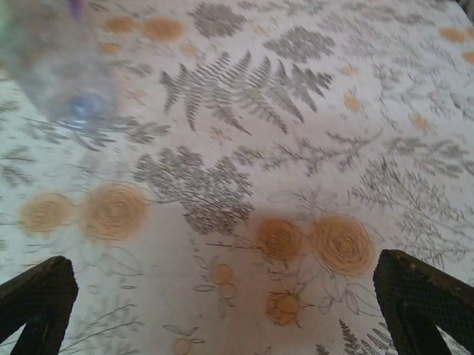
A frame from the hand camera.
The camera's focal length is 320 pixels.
Teleop question: on the wrist feed, do I drive up or down to aim at the labelled bottle at <27, 6>?

Up.

How far to the left or right of where the gripper is pointing is the labelled bottle at <27, 6>? Round it. Write numbers in words.

Left by ten centimetres.

How far away along the pointing direction is the labelled bottle at <27, 6> from the gripper fingertips? Round it. Write numbers in words.

Eleven centimetres.

